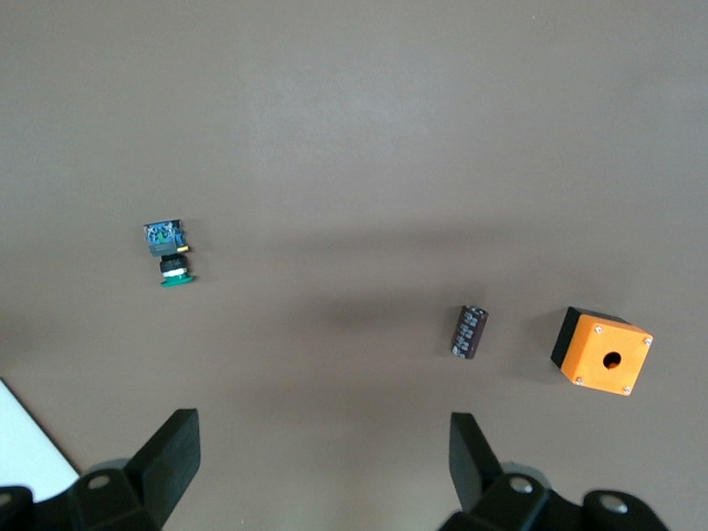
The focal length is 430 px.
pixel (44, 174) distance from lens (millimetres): 518
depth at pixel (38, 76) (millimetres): 493
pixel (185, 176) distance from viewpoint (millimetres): 515
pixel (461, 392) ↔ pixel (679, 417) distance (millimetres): 298
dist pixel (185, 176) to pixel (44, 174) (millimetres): 174
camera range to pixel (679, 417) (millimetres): 573
